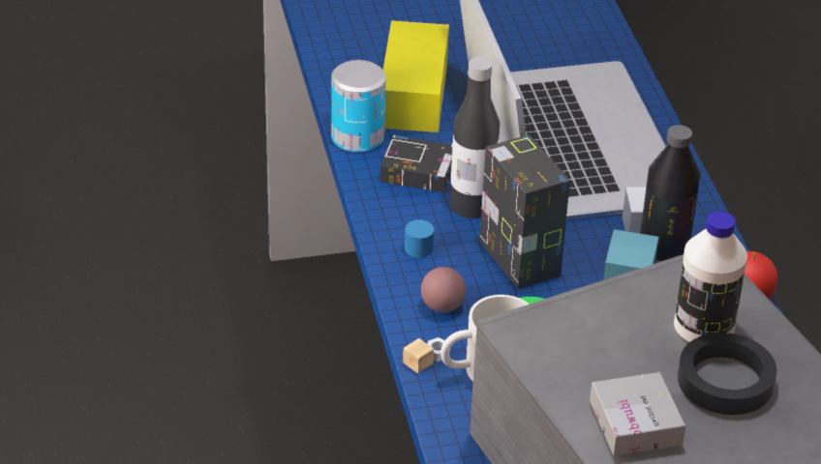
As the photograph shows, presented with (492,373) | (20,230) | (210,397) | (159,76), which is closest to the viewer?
(492,373)

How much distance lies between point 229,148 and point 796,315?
111.4cm

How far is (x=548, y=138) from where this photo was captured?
279.2 cm

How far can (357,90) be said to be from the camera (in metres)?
2.705

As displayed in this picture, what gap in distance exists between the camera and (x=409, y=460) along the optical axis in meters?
3.201

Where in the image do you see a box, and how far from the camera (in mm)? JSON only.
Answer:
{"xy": [637, 414], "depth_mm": 2102}

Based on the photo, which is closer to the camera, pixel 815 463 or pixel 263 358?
pixel 815 463

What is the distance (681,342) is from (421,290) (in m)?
0.400

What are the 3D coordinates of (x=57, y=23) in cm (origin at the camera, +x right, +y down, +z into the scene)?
(-72.9, -43.1, 413.6)

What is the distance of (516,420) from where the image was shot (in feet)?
7.285

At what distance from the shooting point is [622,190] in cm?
270.5

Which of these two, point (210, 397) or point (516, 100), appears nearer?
point (516, 100)

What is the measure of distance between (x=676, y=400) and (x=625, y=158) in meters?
0.664

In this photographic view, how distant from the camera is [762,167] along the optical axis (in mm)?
3821

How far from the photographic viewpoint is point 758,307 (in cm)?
228.2

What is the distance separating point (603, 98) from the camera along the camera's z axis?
2870mm

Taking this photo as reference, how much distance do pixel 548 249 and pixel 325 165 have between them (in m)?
0.983

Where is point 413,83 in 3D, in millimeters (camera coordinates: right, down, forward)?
(5, -207, 2790)
